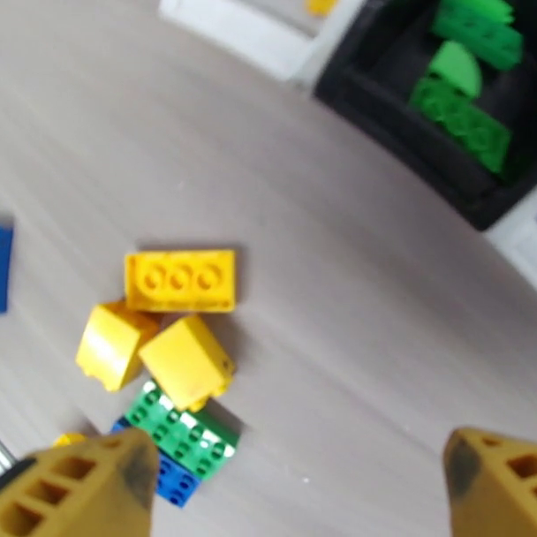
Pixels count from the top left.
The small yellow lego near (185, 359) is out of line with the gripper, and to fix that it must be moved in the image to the right.
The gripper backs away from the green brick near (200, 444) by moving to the right.
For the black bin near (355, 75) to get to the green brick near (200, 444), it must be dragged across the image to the left.
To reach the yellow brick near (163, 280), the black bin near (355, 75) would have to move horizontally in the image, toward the left.
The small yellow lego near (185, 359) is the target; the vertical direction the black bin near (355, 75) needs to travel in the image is down.
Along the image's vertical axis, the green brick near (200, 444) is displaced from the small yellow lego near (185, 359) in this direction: down.
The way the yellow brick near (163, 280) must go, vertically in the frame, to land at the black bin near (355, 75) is up.
